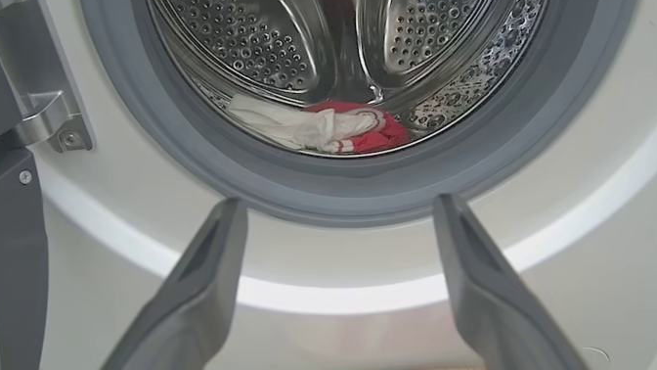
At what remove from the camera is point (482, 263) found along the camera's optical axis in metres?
0.085

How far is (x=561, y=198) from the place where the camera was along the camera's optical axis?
0.349 m

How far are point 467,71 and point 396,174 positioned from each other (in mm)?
102

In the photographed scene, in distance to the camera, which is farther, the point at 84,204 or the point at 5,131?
the point at 84,204

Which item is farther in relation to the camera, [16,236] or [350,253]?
[350,253]

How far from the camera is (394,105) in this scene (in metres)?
0.391

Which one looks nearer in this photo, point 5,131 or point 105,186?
point 5,131

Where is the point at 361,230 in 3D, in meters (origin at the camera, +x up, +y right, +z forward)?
(-0.033, 0.023, 0.358)

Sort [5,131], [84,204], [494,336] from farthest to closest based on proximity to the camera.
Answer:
1. [84,204]
2. [5,131]
3. [494,336]

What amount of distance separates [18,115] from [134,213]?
112 millimetres

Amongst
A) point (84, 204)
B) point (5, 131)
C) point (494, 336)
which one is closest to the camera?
point (494, 336)

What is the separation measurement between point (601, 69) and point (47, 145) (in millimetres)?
342

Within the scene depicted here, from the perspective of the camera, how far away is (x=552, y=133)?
1.025ft

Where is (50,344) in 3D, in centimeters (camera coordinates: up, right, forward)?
(-12.1, -21.3, 38.0)

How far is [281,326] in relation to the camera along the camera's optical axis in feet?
1.265

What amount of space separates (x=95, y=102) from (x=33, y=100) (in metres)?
0.032

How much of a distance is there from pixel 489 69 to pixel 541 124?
7.2 cm

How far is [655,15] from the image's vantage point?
270 millimetres

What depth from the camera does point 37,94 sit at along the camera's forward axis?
264mm

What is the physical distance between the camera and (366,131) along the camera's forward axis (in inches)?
15.24

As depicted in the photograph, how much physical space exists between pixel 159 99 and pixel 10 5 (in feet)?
0.293

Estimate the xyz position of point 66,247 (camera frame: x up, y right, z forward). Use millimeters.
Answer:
(-41, -172, 322)

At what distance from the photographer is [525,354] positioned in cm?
7.0
